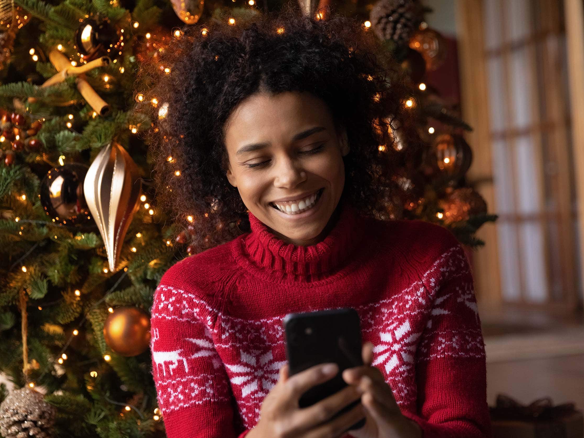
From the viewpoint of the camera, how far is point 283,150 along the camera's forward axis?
0.87 meters

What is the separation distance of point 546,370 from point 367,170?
191 centimetres

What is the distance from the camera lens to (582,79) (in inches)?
102

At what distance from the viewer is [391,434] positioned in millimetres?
726

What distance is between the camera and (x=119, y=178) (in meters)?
1.19

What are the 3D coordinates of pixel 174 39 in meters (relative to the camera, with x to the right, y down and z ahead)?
(-0.21, -0.32, 1.15)

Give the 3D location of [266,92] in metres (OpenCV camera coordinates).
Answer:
(-0.04, -0.18, 0.89)

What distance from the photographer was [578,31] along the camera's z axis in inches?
102

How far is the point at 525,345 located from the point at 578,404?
0.96 metres

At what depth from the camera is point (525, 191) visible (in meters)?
4.07

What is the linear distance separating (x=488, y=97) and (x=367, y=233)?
11.9 feet

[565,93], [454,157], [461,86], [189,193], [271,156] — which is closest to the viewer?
[271,156]

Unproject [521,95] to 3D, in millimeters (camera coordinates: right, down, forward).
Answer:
(1440, -777, 4039)

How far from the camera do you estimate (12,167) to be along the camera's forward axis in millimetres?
1267

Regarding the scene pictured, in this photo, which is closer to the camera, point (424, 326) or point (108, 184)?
point (424, 326)

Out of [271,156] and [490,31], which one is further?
[490,31]

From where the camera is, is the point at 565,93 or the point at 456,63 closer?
the point at 565,93

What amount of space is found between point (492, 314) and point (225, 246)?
3371 mm

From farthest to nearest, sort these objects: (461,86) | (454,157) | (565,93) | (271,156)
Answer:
(461,86) > (565,93) > (454,157) > (271,156)

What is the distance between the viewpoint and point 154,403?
1346mm

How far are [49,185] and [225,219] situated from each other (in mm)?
361

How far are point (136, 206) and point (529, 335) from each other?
263 centimetres

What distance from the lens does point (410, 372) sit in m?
0.94
